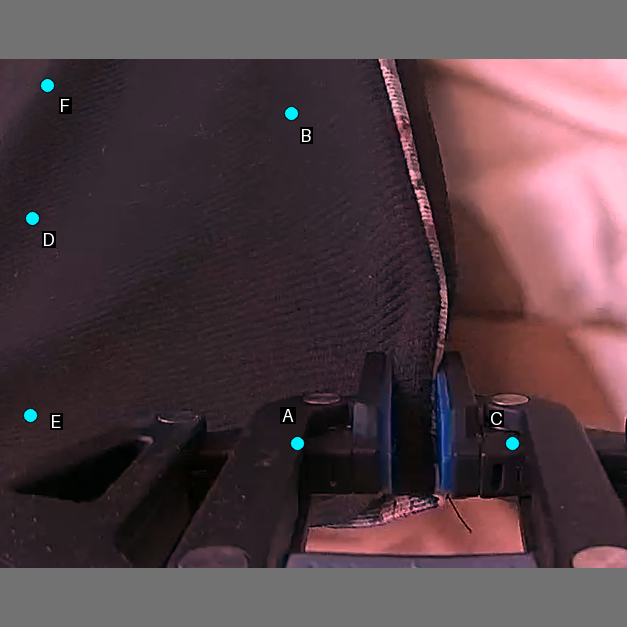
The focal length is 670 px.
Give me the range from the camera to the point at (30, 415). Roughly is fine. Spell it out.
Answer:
Two hundred twenty-two millimetres.
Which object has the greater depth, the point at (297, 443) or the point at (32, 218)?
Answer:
The point at (32, 218).
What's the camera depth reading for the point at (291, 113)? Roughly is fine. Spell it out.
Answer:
One hundred fifty-two millimetres.
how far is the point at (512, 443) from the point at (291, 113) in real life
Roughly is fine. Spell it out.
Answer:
Ninety-six millimetres.
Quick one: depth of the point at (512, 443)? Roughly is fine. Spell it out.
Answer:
Eighty-nine millimetres.
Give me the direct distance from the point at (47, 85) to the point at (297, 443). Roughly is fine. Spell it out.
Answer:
One hundred eighty-four millimetres.
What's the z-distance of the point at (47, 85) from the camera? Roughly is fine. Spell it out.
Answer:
Two hundred fourteen millimetres.
